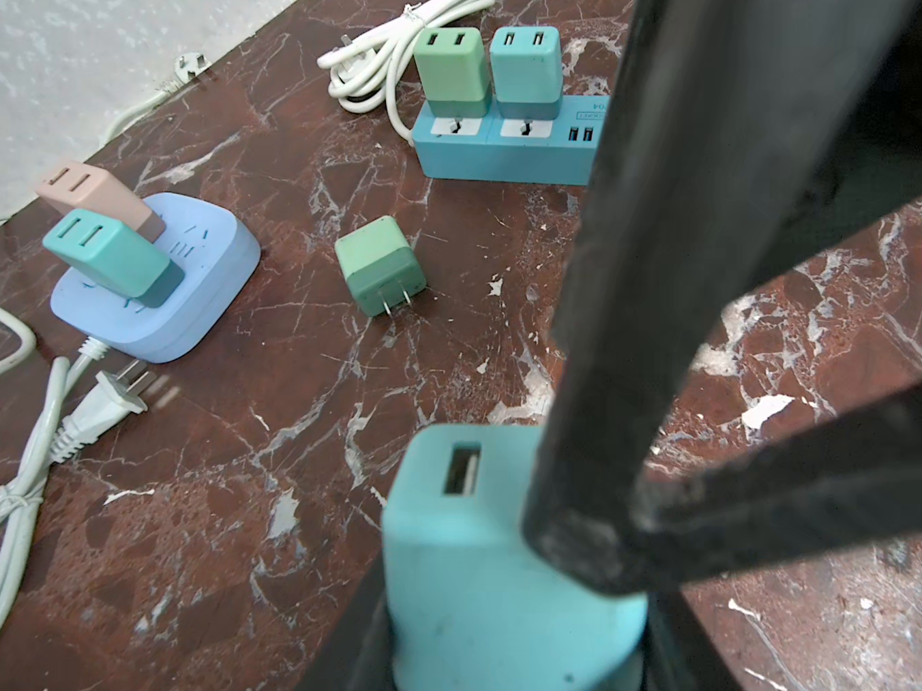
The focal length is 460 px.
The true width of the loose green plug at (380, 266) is 4.2 centimeters.
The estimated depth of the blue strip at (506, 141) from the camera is 30.1 centimeters.
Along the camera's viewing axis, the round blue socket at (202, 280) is 27.4 centimeters out.
